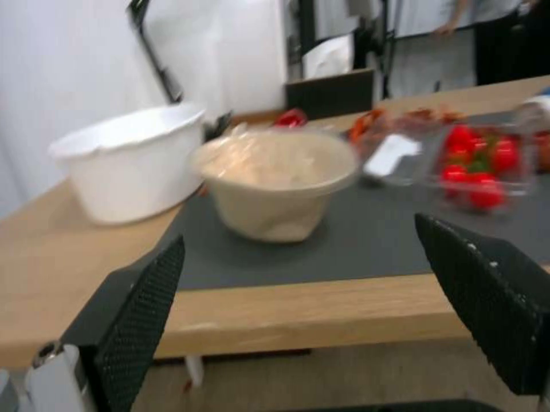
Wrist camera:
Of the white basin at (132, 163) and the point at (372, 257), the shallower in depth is the point at (372, 257).
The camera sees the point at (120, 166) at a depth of 36.6 cm.
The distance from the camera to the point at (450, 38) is 239.6 cm.
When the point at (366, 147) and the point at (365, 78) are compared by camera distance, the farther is the point at (365, 78).
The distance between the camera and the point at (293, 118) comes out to 54.3 cm.
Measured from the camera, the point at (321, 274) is 26.3 cm away.
